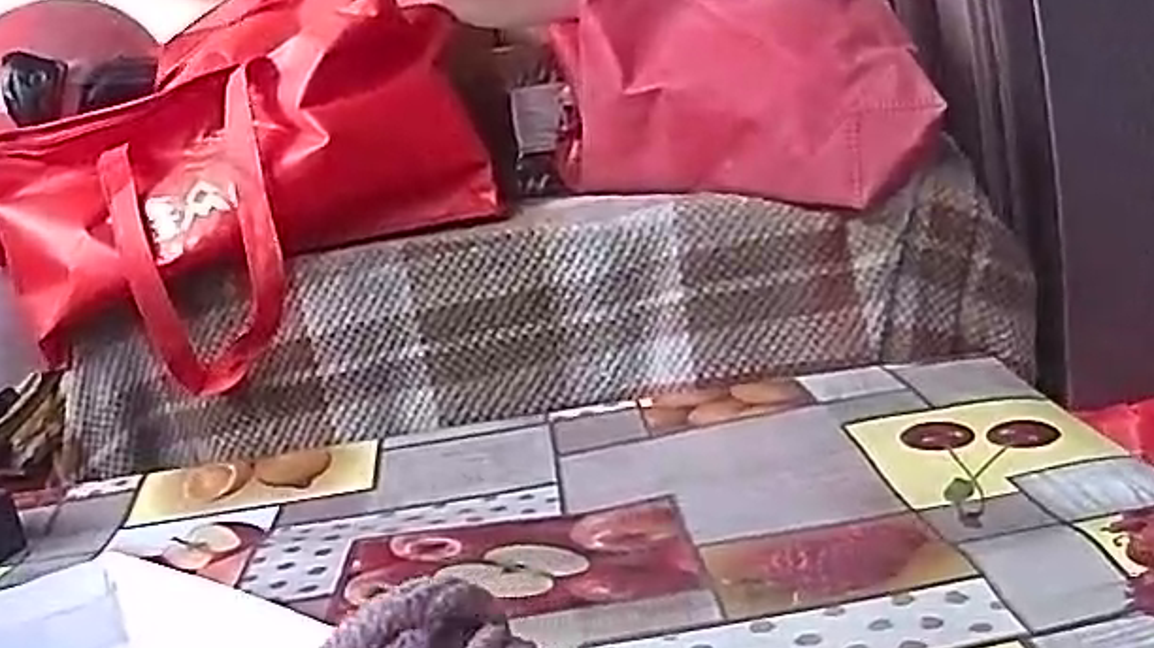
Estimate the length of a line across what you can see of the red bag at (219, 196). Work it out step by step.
Physical size ~ 37.7 cm
Edges: (23, 313), (442, 65)
Apparent size = sqrt((442 - 23)**2 + (313 - 65)**2) = 487 px
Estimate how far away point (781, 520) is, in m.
0.51
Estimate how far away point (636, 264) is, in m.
0.80
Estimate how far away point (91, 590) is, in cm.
50.2
